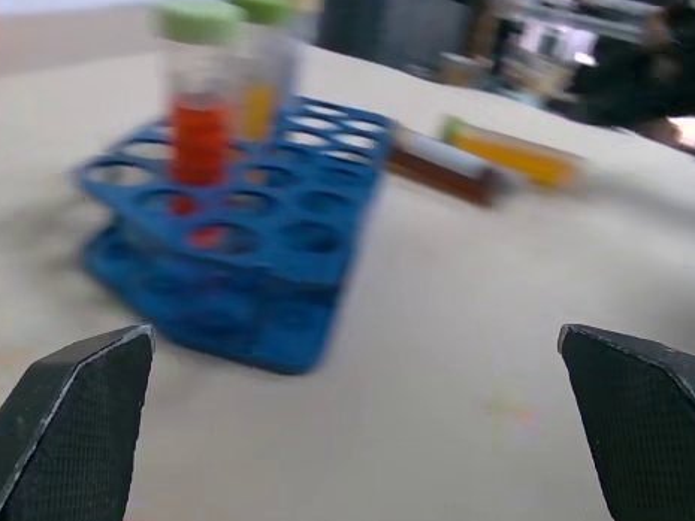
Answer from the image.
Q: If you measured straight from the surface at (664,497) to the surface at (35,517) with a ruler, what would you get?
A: approx. 7 cm
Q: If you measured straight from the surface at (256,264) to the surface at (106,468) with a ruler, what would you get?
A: approx. 15 cm
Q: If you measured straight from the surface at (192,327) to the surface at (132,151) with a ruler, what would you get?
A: approx. 12 cm
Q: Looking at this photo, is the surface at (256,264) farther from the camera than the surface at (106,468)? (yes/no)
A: yes
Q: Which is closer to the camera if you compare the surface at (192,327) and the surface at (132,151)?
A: the surface at (192,327)
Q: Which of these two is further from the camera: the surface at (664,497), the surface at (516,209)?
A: the surface at (516,209)
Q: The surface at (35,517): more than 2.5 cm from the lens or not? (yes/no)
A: yes
